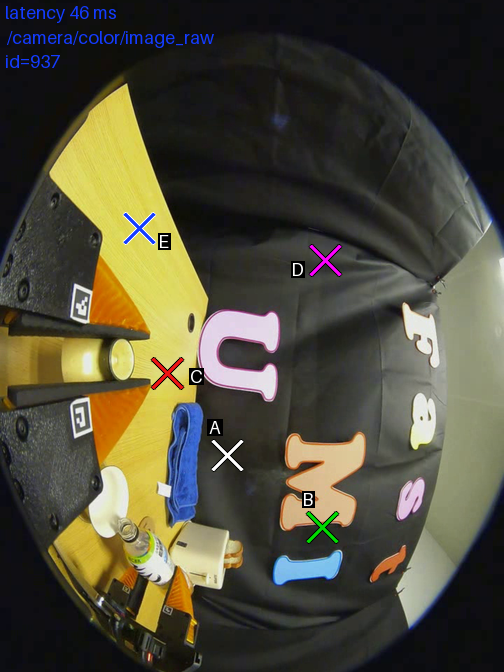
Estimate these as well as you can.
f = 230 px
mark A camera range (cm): 68.1
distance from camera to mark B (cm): 54.6
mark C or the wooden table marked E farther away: mark C
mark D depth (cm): 82.4
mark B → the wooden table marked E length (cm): 101.3
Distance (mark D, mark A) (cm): 84.7
